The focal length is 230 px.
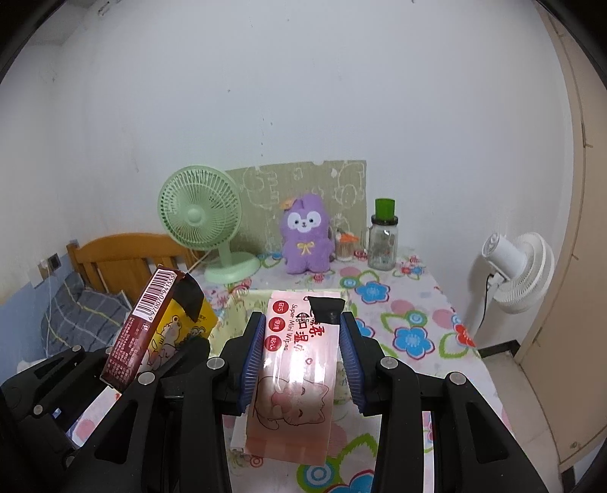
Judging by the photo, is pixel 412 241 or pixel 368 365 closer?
pixel 368 365

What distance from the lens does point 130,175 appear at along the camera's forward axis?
666 millimetres

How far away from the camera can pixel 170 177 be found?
452 mm

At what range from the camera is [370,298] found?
50.3cm

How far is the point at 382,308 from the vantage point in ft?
1.535

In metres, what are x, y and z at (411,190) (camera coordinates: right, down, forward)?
(0.337, -0.213, 0.637)

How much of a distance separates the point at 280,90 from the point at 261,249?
0.511 meters

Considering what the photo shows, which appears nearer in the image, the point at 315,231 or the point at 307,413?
the point at 307,413

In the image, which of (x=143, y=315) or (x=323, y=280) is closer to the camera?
(x=143, y=315)

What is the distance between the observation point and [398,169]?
61.5 centimetres

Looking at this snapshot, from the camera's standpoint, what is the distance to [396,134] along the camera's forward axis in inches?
22.35

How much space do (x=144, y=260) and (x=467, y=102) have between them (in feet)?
4.337

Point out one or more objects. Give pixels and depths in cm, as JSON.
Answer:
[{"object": "green fan", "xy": [200, 220], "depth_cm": 49.1}, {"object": "table", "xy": [413, 314], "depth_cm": 43.4}, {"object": "small cup", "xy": [346, 247], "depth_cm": 65.0}, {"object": "pink wet wipes pack", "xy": [298, 364], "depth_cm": 10.3}, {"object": "green lid", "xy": [384, 208], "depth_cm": 54.2}, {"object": "purple plush toy", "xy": [305, 238], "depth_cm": 60.9}]

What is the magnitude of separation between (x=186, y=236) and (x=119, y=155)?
0.562 m

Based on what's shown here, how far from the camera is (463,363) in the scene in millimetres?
299

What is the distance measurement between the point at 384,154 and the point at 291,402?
67.5 centimetres

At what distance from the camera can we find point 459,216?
0.651 metres

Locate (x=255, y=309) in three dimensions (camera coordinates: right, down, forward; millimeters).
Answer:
(-81, 88, 404)
